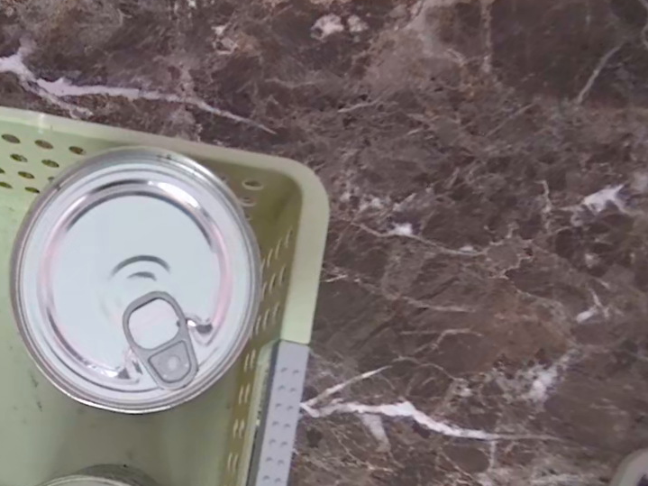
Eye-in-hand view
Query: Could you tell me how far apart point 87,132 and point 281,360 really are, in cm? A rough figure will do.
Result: roughly 11 cm
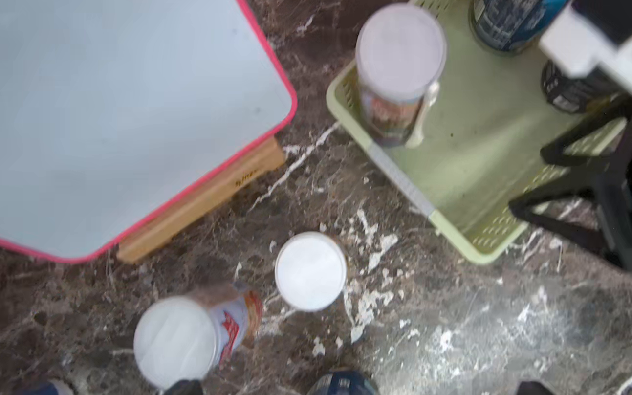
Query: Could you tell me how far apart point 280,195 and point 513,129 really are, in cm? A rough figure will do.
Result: roughly 28 cm
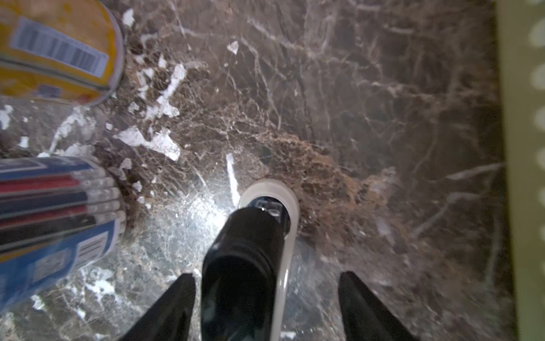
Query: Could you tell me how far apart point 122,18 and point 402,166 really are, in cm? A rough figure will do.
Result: roughly 19 cm
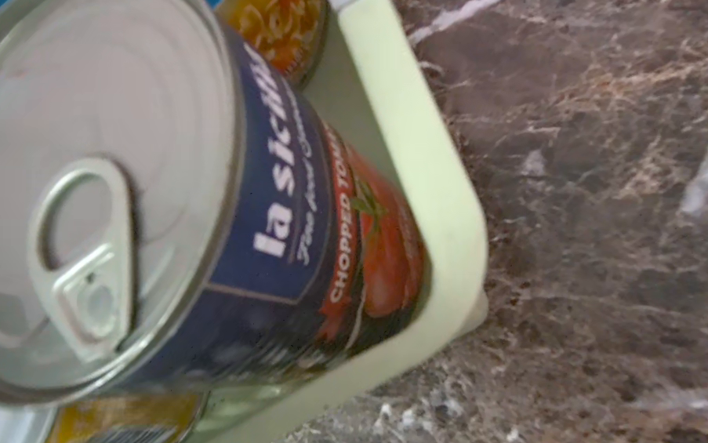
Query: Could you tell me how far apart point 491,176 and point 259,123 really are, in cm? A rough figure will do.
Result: roughly 11 cm
